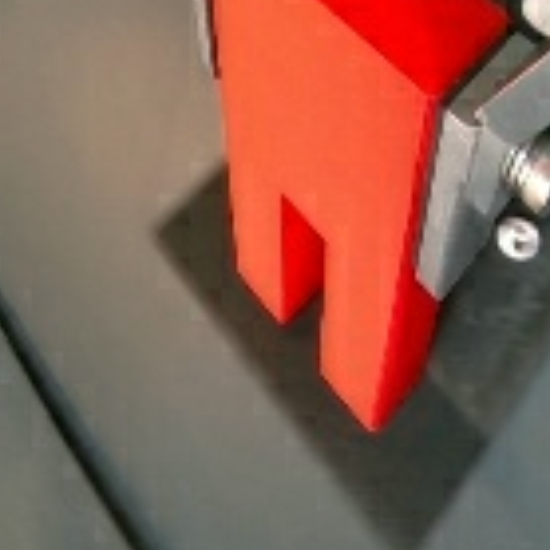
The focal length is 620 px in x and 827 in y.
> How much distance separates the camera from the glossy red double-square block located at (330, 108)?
From the viewpoint of this photo, the glossy red double-square block located at (330, 108) is 5.3 in away.
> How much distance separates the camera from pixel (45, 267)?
From the viewpoint of this photo, pixel (45, 267) is 12.4 in away.
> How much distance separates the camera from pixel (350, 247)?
From the viewpoint of this photo, pixel (350, 247) is 6.0 in away.
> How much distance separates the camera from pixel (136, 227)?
From the viewpoint of this photo, pixel (136, 227) is 10.9 in away.
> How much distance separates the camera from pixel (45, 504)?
From the viewpoint of this photo, pixel (45, 504) is 11.8 in away.
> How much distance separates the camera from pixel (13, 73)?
From the viewpoint of this photo, pixel (13, 73) is 12.3 in away.
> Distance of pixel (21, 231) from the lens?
Relative to the camera, pixel (21, 231) sits at a depth of 12.7 in.
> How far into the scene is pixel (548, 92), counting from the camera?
In camera coordinates, pixel (548, 92) has a depth of 3.9 in.
